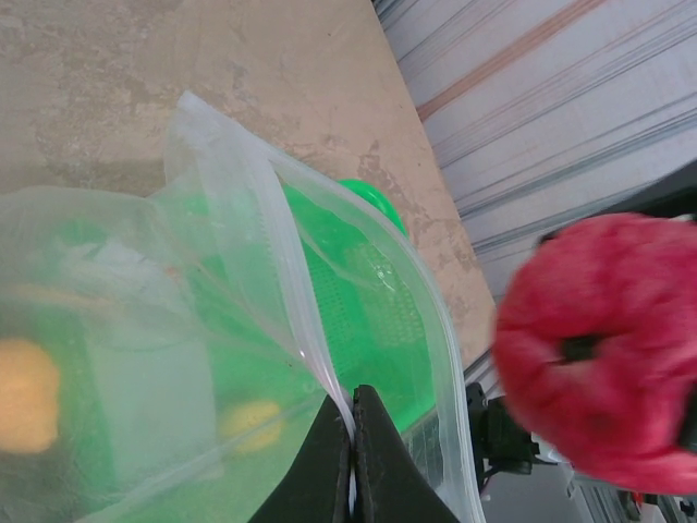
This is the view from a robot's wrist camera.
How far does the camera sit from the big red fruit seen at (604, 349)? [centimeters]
About 9.5 centimeters.
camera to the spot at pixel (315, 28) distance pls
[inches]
About 26.4 inches.
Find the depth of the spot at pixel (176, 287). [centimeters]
About 41.0 centimeters.
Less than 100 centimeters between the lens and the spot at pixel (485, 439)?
Yep.
